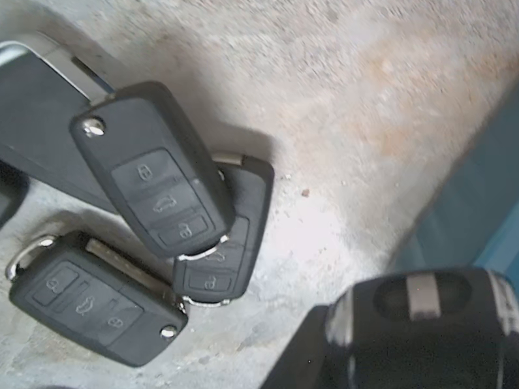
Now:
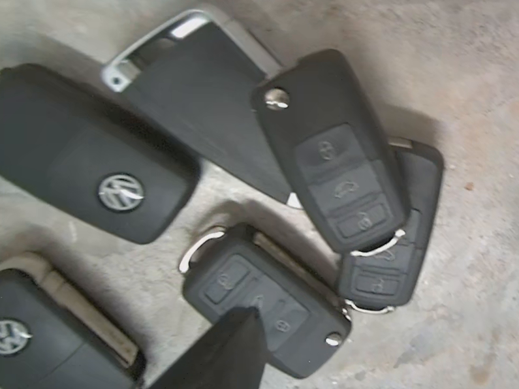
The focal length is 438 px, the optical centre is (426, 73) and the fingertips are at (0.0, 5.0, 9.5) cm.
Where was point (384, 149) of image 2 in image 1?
[204, 169]
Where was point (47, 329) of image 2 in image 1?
out of view
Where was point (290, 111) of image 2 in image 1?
[106, 138]
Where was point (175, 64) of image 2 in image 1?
out of view
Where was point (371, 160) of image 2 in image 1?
[189, 179]
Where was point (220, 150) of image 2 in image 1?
[44, 168]
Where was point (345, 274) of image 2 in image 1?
[178, 274]
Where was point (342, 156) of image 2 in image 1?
[160, 177]
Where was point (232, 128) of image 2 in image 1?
[55, 149]
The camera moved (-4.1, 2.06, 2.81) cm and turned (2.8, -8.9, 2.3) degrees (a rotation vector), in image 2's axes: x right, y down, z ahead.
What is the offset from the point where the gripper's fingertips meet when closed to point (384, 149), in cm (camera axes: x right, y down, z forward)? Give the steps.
Match in image 1: (204, 169)
Lens distortion: small
Corrected for the turn = (204, 169) rotated by (-2.8, 8.9, -2.3) degrees = (286, 192)
Parallax in x = 286 - 384 = -98 px
Pixels from centre = 286 - 426 = -140 px
Depth = (focal length · move right - pixels from centre · move ahead) / parallax = (438 · (-4.1) - (-140) · 2.81) / (-98) = (-1795.8 - (-393.4)) / (-98) = -1402.4 / (-98) = 14.3 cm
Right of the camera ≈ -1.4 cm
Down from the camera ≈ 2.3 cm
Offset = (right, down, depth) - fingertips = (-1.4, 2.3, 14.3) - (0.0, 5.0, 9.5) = (-1.4, -2.7, 4.8) cm
Is that point where the fingertips would close? no
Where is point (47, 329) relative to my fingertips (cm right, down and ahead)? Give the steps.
Match in image 1: out of view, so can't triangulate
Depth ≈ 14.4 cm
Right of the camera ≈ -12.5 cm
Down from the camera ≈ 7.9 cm
Offset = (right, down, depth) - fingertips = (-12.5, 7.9, 14.4) - (0.0, 5.0, 9.5) = (-12.5, 2.9, 4.9) cm
Is that point where the fingertips would close? no
